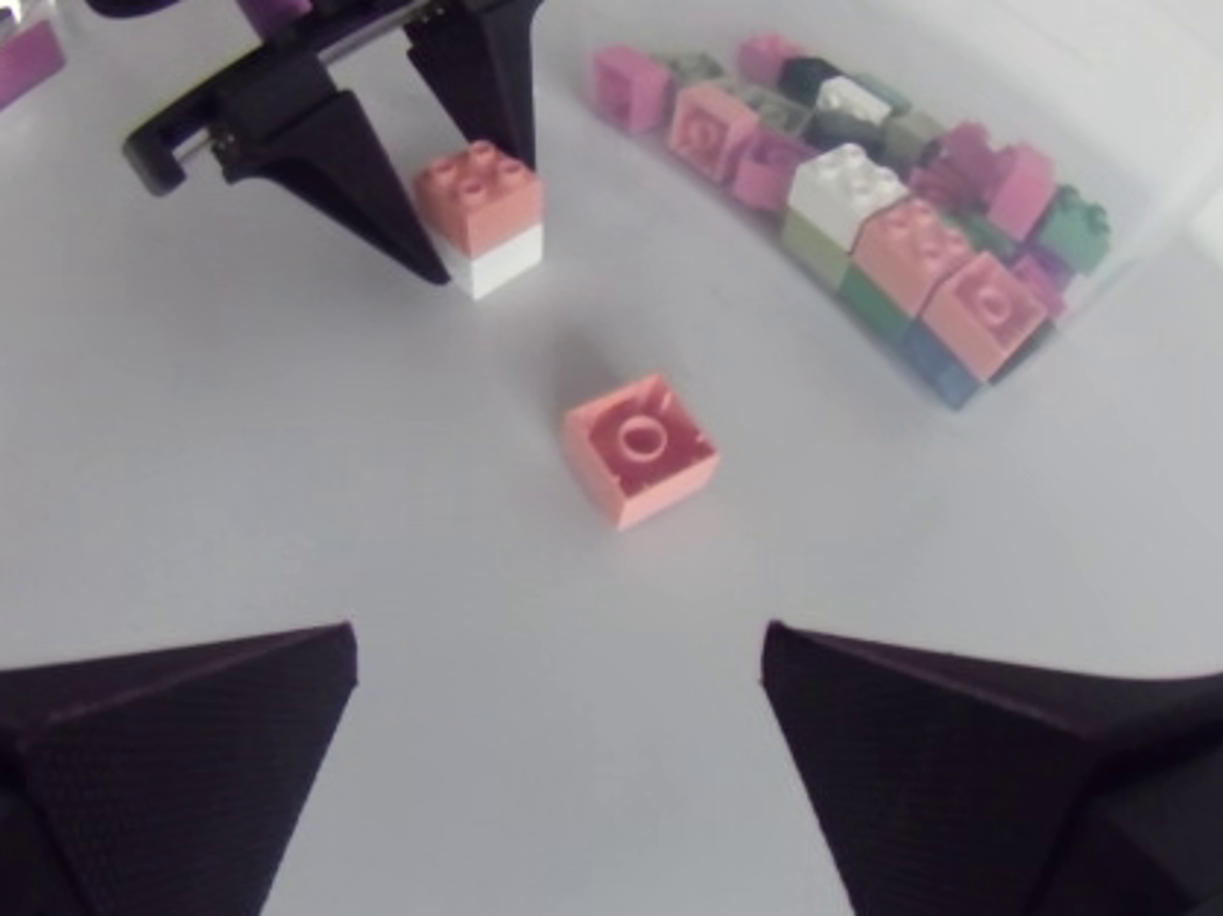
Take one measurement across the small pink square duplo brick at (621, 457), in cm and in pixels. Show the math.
Real size ≈ 3.6 cm
Edge pixels: (579, 479), (694, 421)
Size in pixels = sqrt((694 - 579)^2 + (479 - 421)^2) = 129 px
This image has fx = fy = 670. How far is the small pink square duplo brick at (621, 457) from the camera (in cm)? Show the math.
Depth = focal length * real size / size in pixels = 670 * 3.6 / 129 = 18.7 cm
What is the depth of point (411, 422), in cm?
20.3
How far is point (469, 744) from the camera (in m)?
0.160
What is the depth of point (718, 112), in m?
0.236
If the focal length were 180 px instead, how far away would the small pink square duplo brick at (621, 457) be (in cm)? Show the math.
Depth = focal length * real size / size in pixels = 180 * 3.6 / 129 = 5.0 cm
